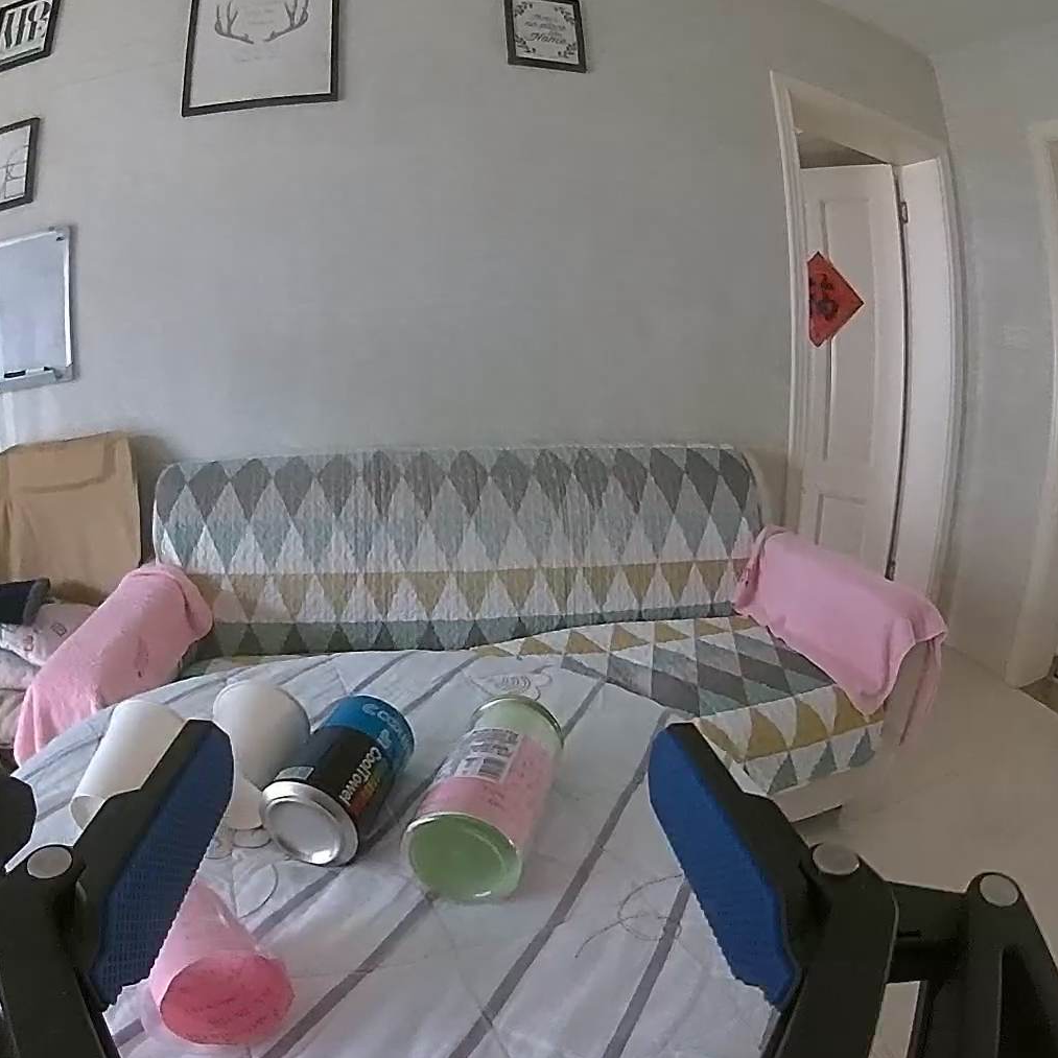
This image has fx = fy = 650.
[request] The pink cup at (214, 987) and the can at (319, 803): which one is nearer to the camera?
[reply] The pink cup.
[request] In the real world, how wide is the can at (319, 803)?
[reply] About 5.7 centimeters.
[request] How far is the pink cup at (214, 987) from the can at (319, 803)?
[reply] About 12.8 centimeters.
